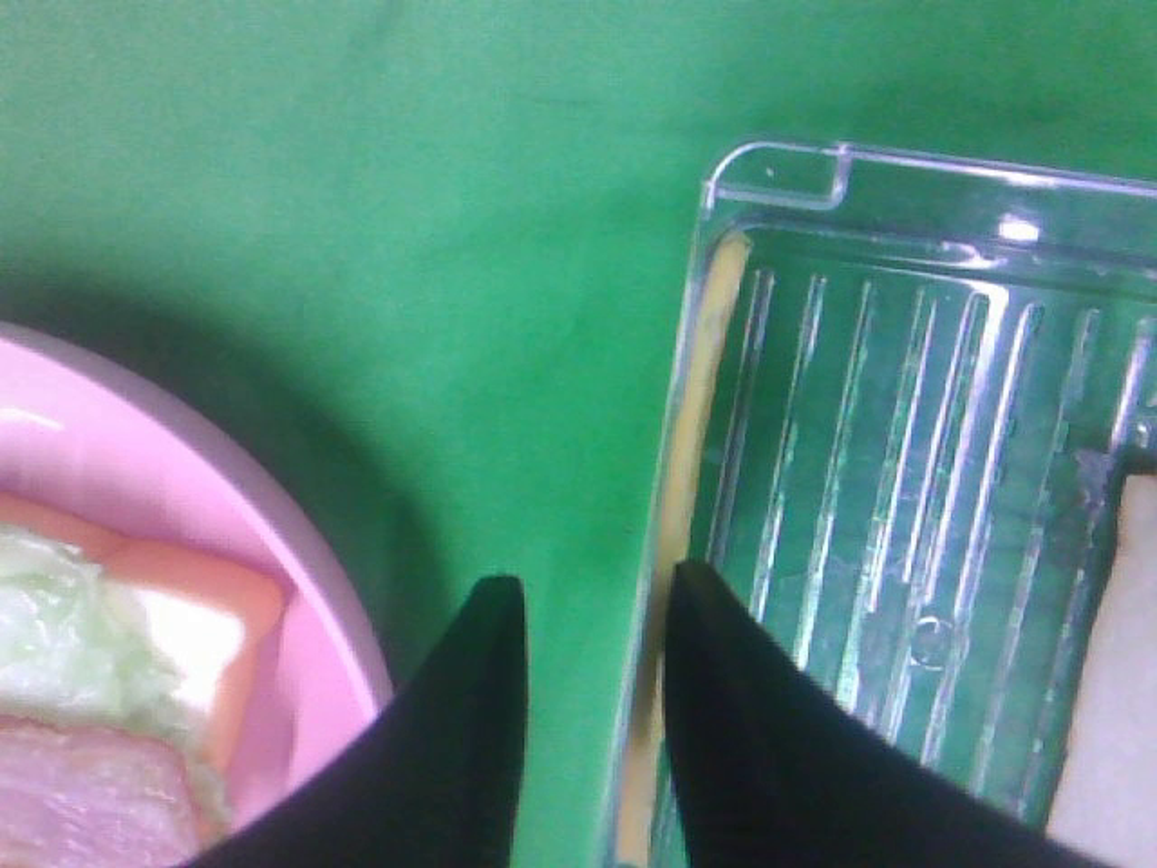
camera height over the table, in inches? 7.7 in.
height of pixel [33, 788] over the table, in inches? 1.3 in.
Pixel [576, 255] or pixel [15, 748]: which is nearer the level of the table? Pixel [576, 255].
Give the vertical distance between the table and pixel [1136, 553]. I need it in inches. 0.8 in.
